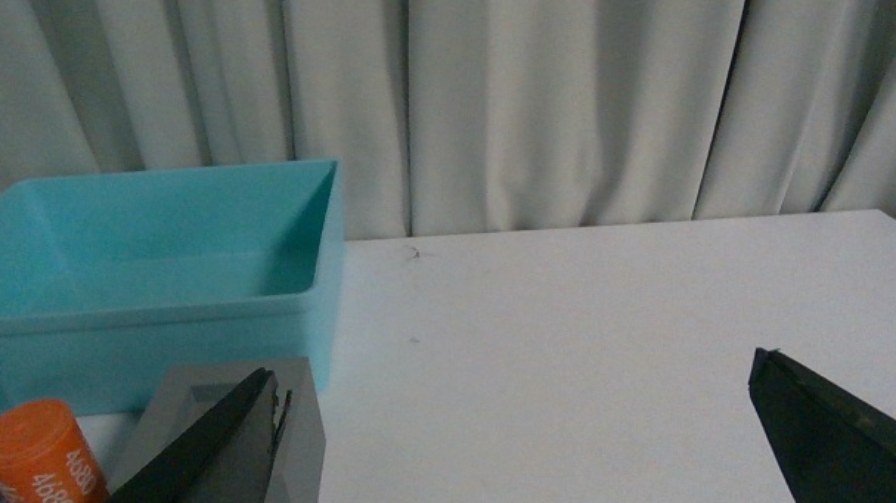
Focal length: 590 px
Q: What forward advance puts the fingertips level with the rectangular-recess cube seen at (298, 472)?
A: Something like 146 mm.
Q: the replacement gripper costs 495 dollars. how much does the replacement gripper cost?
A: it costs 495 dollars.
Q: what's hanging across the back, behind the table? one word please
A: curtains
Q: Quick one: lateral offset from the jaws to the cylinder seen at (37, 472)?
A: My estimate is 231 mm left.
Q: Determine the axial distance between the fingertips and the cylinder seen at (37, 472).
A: Close to 136 mm.
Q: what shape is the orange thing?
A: it's a cylinder.
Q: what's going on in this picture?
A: a gripper is over a white table with a teal bin, a grey block with a recess and an orange object with writing on it, in front of pale curtains.
